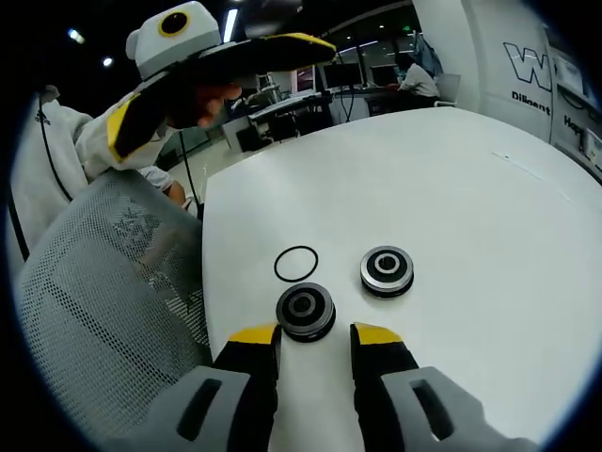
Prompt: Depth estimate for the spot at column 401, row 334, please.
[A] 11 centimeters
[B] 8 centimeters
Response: A

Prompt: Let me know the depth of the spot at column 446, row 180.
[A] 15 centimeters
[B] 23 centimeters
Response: B

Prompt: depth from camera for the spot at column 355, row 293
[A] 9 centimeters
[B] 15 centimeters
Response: B

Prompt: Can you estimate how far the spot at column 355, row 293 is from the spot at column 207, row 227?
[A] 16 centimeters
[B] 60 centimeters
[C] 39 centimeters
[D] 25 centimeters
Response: D

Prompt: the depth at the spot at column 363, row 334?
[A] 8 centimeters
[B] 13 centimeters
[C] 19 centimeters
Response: A

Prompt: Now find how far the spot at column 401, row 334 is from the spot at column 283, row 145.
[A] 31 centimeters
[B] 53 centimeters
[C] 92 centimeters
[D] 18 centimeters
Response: B

